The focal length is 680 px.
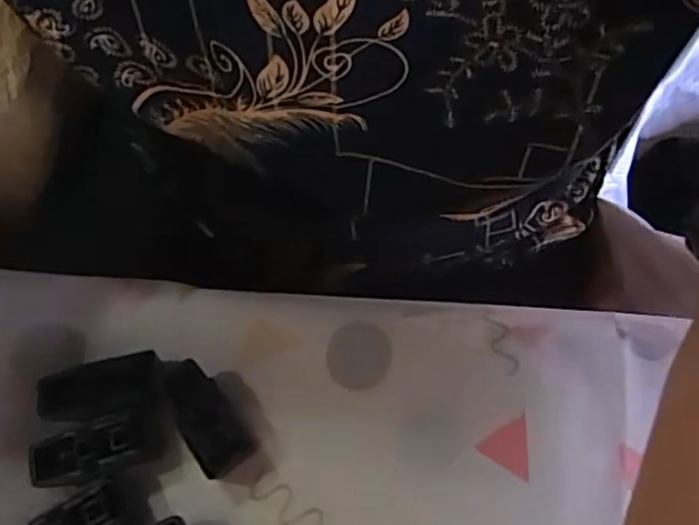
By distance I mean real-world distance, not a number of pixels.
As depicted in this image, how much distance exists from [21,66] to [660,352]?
0.411 m

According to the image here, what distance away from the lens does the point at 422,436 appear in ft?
1.035

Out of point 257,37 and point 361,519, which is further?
point 361,519

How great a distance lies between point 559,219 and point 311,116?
0.672ft

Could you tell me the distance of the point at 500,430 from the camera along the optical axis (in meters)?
0.314

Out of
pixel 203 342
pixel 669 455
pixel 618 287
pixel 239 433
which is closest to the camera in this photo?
pixel 669 455

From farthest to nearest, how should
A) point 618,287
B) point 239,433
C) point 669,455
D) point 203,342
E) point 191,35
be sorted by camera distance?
point 618,287
point 203,342
point 239,433
point 191,35
point 669,455

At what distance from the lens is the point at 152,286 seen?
354mm

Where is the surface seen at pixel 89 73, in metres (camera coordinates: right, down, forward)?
(-0.119, -0.088, 0.315)

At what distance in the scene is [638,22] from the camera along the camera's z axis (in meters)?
0.220

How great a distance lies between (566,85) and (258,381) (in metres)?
0.196

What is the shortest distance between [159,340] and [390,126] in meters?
0.155

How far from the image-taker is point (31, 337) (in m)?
0.339

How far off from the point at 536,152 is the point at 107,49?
0.644 ft

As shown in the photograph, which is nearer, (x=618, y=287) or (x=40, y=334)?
(x=40, y=334)

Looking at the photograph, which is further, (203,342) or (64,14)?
(203,342)

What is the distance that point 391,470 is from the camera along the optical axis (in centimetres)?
31.2

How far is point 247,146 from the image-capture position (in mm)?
340

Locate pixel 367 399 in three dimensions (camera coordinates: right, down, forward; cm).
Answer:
(0.9, 6.3, 32.4)

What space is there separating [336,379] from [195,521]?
84 millimetres

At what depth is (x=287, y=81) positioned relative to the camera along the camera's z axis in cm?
28.0

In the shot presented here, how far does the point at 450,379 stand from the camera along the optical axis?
1.061 ft

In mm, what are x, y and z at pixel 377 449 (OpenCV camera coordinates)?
(14, 83, 316)
